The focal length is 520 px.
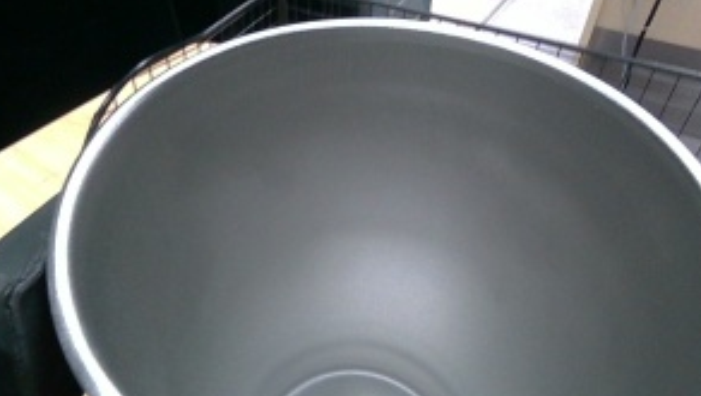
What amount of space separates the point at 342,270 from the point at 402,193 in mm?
25

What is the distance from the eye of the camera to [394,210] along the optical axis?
124mm

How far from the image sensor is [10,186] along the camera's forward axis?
43.7 centimetres

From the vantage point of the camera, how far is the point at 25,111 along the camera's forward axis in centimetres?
114.3

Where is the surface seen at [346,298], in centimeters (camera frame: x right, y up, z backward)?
(-0.1, -2.5, -13.2)

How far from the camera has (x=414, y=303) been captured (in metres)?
0.13

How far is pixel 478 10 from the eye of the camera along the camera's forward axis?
2237mm

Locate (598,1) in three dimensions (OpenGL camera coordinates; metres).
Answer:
(0.663, 0.527, -1.391)

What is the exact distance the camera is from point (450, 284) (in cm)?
12.5

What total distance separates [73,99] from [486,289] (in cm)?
135.3

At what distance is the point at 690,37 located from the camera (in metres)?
1.37

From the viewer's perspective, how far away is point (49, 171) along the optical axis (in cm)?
45.2

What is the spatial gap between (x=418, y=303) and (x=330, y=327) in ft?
0.08

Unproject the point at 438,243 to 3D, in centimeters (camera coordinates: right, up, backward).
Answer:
(2.0, -1.0, -12.4)

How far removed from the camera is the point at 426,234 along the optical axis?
125 mm
